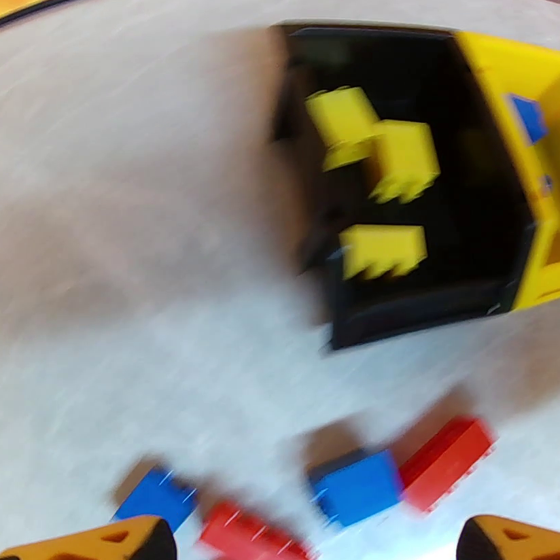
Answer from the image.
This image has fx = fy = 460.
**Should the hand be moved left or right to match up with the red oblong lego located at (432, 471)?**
right

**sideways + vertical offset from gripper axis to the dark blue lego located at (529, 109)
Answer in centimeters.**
right by 18.7 centimeters / up by 8.6 centimeters

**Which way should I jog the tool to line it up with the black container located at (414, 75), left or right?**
right

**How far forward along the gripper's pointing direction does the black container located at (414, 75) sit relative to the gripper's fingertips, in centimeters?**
24.9 centimeters

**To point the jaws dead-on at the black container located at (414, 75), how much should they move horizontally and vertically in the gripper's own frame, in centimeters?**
right by 8.9 centimeters / up by 9.9 centimeters

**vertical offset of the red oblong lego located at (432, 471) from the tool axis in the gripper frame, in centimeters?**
down by 10.2 centimeters

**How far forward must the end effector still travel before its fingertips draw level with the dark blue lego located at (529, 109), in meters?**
0.261 meters

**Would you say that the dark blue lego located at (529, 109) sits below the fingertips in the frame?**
no

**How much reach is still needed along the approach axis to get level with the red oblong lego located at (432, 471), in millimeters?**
102 millimeters

